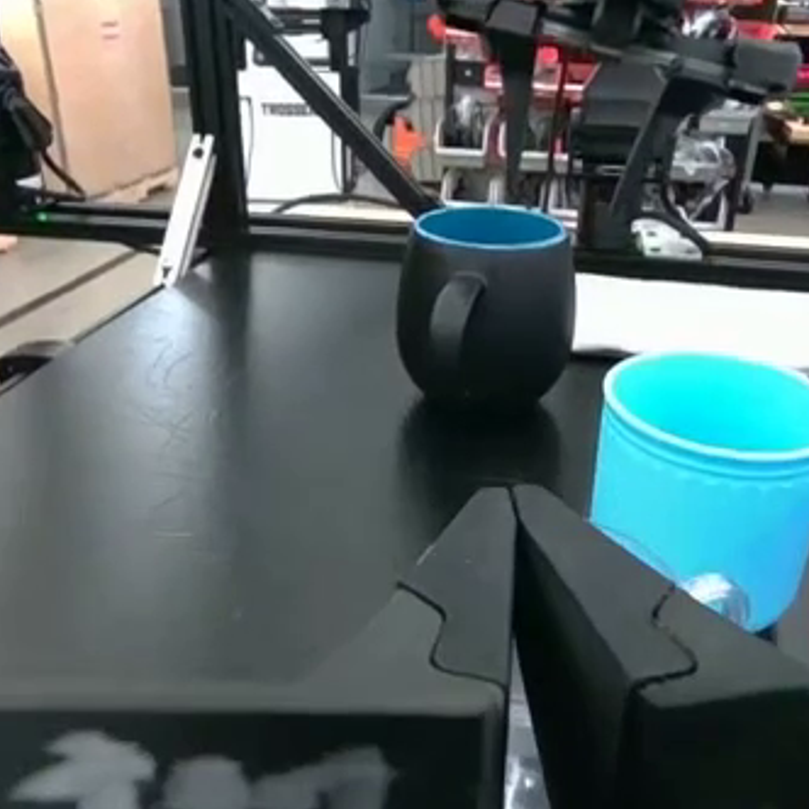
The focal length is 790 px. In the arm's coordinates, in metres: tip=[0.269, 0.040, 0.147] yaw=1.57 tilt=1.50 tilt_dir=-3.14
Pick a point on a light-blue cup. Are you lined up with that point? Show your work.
Light-blue cup: pixel (722, 427)
Where the gripper would land, going straight down: below the picture
Error right in the picture ≈ 0.112 m
Error up in the picture ≈ 0.201 m
Picture right, in the arm's axes = (cos(yaw), sin(yaw)) = (cos(1.57), sin(1.57)) = (0.001, 1.000)
Picture up, in the arm's axes = (-sin(yaw), cos(yaw)) = (-1.000, 0.001)
Move = error right · picture right + error up · picture up = 0.112 · (0.001, 1.000) + 0.201 · (-1.000, 0.001) = (-0.201, 0.112) m
Target = tip + move = (0.269, 0.040) + (-0.201, 0.112) = (0.068, 0.152) m
Distance to move = √((-0.201)² + 0.112²) = 0.230 m
Lined up (within 0.02 m)? 0.230 ≥ 0.02, so no
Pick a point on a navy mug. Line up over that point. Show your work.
Navy mug: pixel (483, 317)
Where the gripper would land, going straight down: below the picture
Error right in the picture ≈ 0.017 m
Error up in the picture ≈ 0.301 m
Picture right, in the arm's axes = (cos(yaw), sin(yaw)) = (cos(1.57), sin(1.57)) = (0.001, 1.000)
Picture up, in the arm's axes = (-sin(yaw), cos(yaw)) = (-1.000, 0.001)
Move = error right · picture right + error up · picture up = 0.017 · (0.001, 1.000) + 0.301 · (-1.000, 0.001) = (-0.301, 0.017) m
Target = tip + move = (0.269, 0.040) + (-0.301, 0.017) = (-0.032, 0.057) m
Distance to move = √((-0.301)² + 0.017²) = 0.301 m
Already lined up (within 0.02 m)? 0.301 ≥ 0.02, so no
